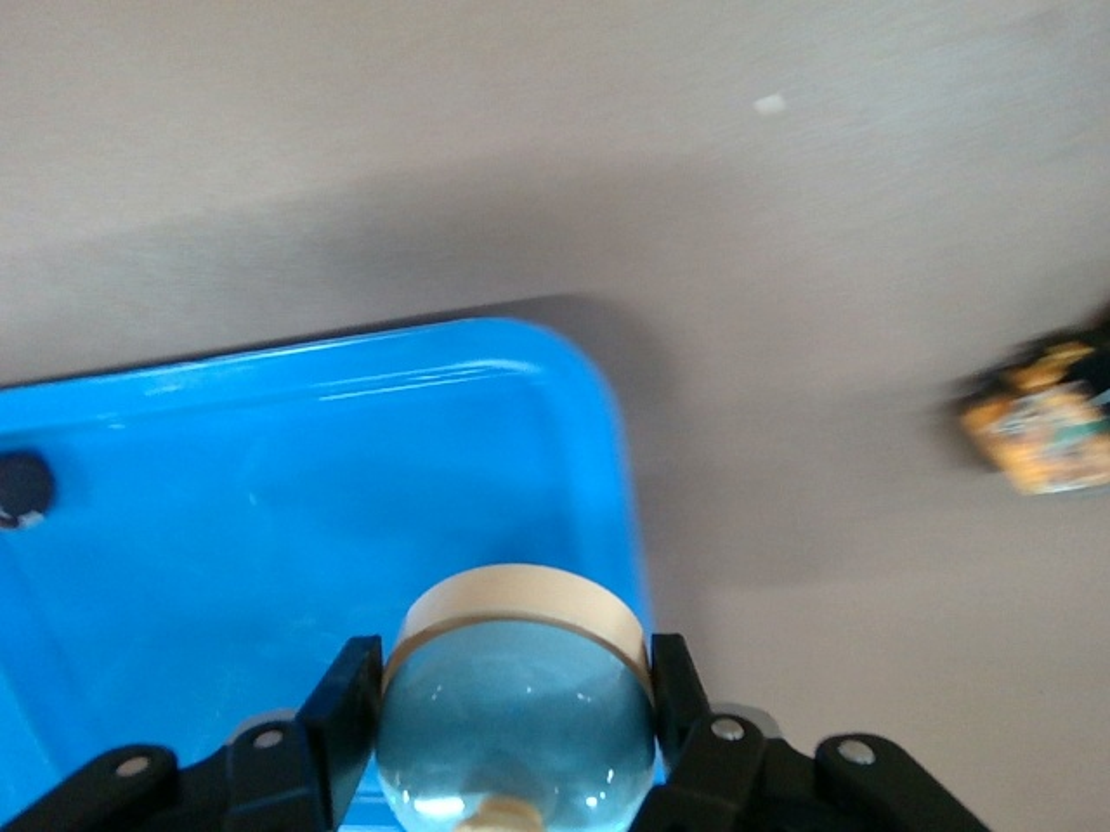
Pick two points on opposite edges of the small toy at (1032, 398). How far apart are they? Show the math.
Actual size: about 4.7 cm
Endpoints: (1032, 340), (1032, 493)
Apparent size = 493 - 340 = 153 px
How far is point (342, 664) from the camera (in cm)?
14.1
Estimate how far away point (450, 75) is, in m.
0.201
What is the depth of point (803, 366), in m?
0.216
